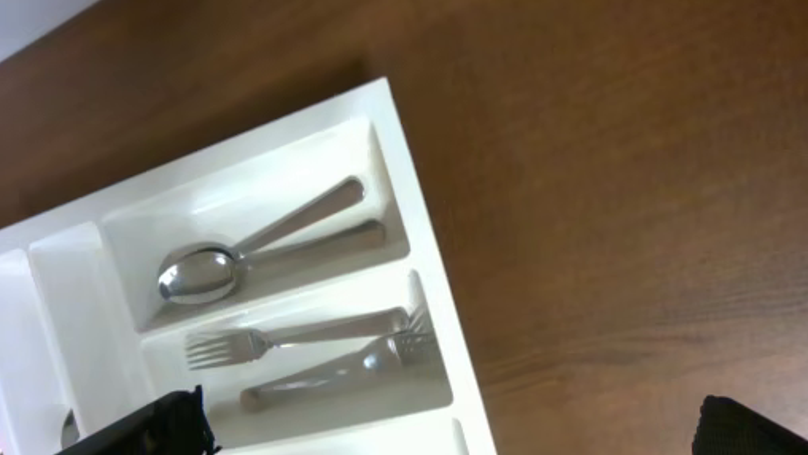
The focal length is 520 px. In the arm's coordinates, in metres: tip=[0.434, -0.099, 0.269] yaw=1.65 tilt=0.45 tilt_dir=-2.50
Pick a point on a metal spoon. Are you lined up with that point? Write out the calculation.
Metal spoon: pixel (199, 274)
Where the gripper would land: (547, 262)
Gap right in the image ~ -0.273 m
Gap up in the image ~ -0.017 m
Image right, in the arm's axes = (cos(yaw), sin(yaw)) = (cos(1.65), sin(1.65)) = (-0.079, 0.997)
Image up, in the arm's axes = (-sin(yaw), cos(yaw)) = (-0.997, -0.079)
Move = gap right * image right + gap up * image up = -0.273 * (-0.079, 0.997) + (-0.017) * (-0.997, -0.079) = (0.039, -0.271) m
Target = tip + move = (0.434, -0.099) + (0.039, -0.271) = (0.473, -0.370) m
Length of the move = sqrt(0.039**2 + (-0.271)**2) = 0.274 m
Lined up (within 0.02 m)? 0.274 >= 0.02, so no
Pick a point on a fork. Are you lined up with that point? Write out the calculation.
Fork: pixel (223, 349)
Where the gripper would land: (547, 262)
Gap right in the image ~ -0.261 m
Gap up in the image ~ -0.081 m
Image right, in the arm's axes = (cos(yaw), sin(yaw)) = (cos(1.65), sin(1.65)) = (-0.079, 0.997)
Image up, in the arm's axes = (-sin(yaw), cos(yaw)) = (-0.997, -0.079)
Move = gap right * image right + gap up * image up = -0.261 * (-0.079, 0.997) + (-0.081) * (-0.997, -0.079) = (0.101, -0.254) m
Target = tip + move = (0.434, -0.099) + (0.101, -0.254) = (0.535, -0.353) m
Length of the move = sqrt(0.101**2 + (-0.254)**2) = 0.273 m
Lined up (within 0.02 m)? 0.273 >= 0.02, so no
